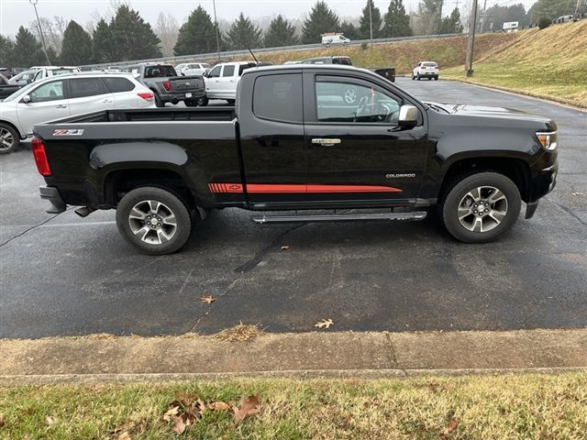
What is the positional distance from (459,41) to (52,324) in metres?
68.7

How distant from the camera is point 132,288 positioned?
452 cm

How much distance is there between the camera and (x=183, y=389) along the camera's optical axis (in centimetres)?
289

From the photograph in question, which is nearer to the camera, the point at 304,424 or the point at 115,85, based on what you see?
the point at 304,424

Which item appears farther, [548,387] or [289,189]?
[289,189]

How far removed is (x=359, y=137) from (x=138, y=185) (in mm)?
2485

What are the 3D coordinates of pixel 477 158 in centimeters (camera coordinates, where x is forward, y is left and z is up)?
(491, -196, 66)

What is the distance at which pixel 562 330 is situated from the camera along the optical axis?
11.6ft

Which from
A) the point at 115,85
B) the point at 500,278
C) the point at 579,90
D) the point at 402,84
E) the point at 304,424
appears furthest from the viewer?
the point at 402,84

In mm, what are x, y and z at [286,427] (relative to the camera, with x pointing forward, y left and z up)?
(2576, 38, -1160)

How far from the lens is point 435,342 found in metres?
3.44

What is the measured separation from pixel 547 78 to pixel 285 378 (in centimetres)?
2748

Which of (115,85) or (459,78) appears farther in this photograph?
(459,78)

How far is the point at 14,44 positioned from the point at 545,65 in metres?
76.3

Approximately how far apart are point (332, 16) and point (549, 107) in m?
65.5

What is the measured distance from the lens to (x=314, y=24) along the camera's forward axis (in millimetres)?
75188

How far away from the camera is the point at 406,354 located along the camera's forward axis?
3.31m

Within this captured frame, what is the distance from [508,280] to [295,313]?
2.05 m

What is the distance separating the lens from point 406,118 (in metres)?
4.51

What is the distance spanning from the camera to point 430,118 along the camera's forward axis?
4.76 metres

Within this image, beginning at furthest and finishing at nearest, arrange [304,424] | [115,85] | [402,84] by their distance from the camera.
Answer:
[402,84] > [115,85] > [304,424]

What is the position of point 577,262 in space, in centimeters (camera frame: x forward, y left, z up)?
(460, -283, -43)

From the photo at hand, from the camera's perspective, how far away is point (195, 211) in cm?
540
